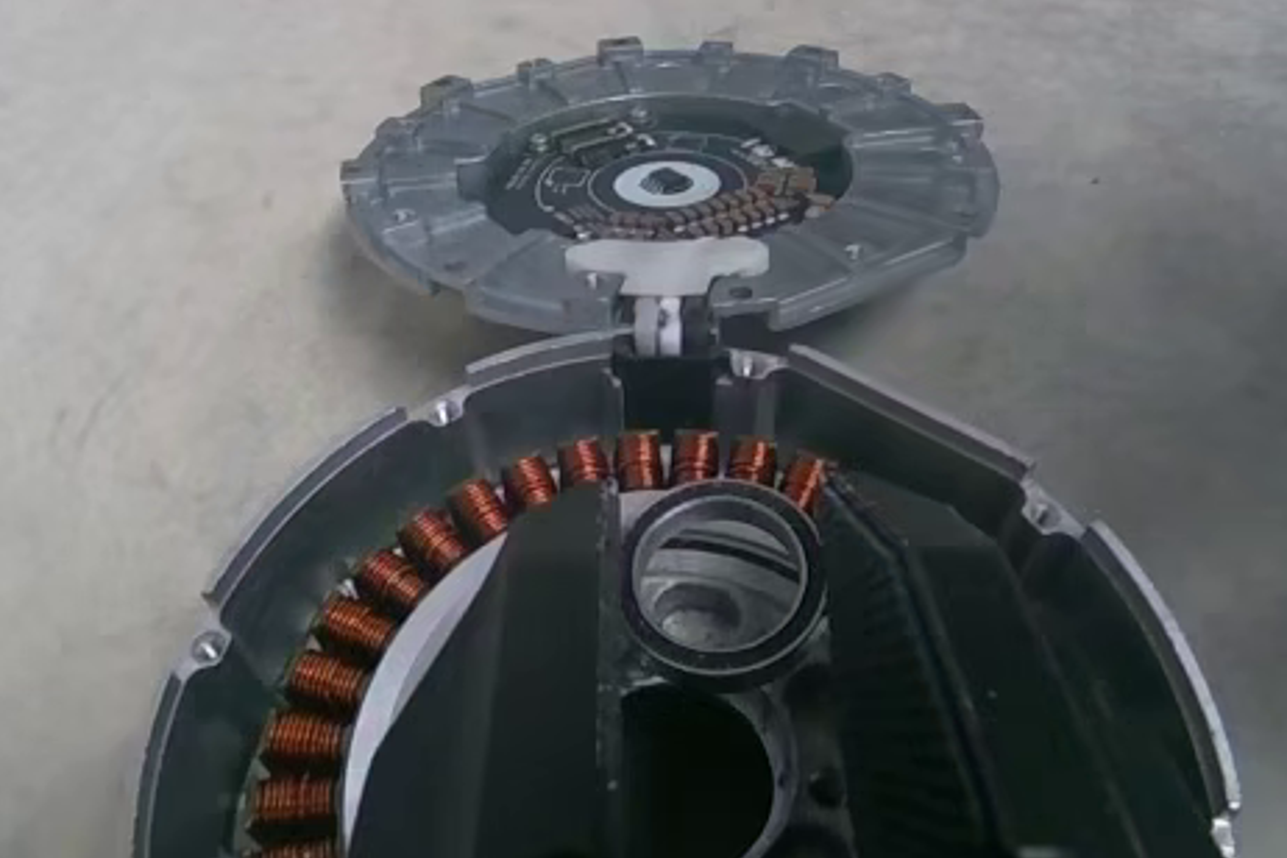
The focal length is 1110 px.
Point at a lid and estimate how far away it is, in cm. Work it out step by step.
Pixel: (778, 188)
Edges: (344, 188), (995, 179)
Size in pixels = √((995 − 344)² + (188 − 179)²) = 651 px
Real size ≈ 8.8 cm
Distance = focal length × real size / size in pixels = 1110 × 8.8 / 651 = 15.0 cm
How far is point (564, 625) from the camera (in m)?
0.074
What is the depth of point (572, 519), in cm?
9.2
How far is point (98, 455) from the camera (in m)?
0.151
